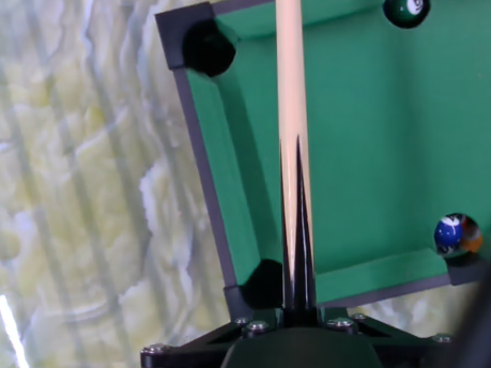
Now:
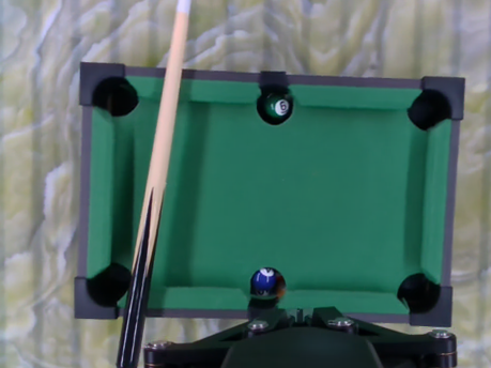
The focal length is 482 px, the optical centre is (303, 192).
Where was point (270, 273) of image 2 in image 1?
[455, 221]
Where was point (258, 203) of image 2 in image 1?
[419, 135]
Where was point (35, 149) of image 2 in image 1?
[117, 154]
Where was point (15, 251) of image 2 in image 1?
[128, 284]
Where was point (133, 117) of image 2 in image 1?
[234, 71]
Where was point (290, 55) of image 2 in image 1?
out of view
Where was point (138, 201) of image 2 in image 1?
[269, 172]
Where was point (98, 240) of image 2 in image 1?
[239, 233]
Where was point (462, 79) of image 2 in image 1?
out of view
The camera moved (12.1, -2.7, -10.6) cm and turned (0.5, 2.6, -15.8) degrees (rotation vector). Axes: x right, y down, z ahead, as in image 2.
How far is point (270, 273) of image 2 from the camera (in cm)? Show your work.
Match in image 1: (455, 221)
Lens distortion: small
Without the rotation = (455, 221) rotated by (-0.5, -2.6, 15.8) degrees = (418, 262)
Shift in x = 418 - 270 = 148 px
Pixels from centre = 418 - 303 = 115 px
Depth = (focal length × move right - pixels from centre × move ahead) / shift = (482 × 12.1 - 115 × (-10.6)) / 148 = (5832.2 - (-1219)) / 148 = 7051.2 / 148 = 47.6 cm
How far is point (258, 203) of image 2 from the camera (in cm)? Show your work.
Match in image 1: (419, 135)
Lens distortion: small
Without the rotation = (419, 135) rotated by (-0.5, -2.6, 15.8) degrees = (407, 170)
Shift in x = 407 - 258 = 149 px
Pixels from centre = 407 - 303 = 104 px
Depth = (focal length × move right - pixels from centre × move ahead) / shift = (482 × 12.1 - 104 × (-10.6)) / 149 = (5832.2 - (-1102.4)) / 149 = 6934.6 / 149 = 46.5 cm
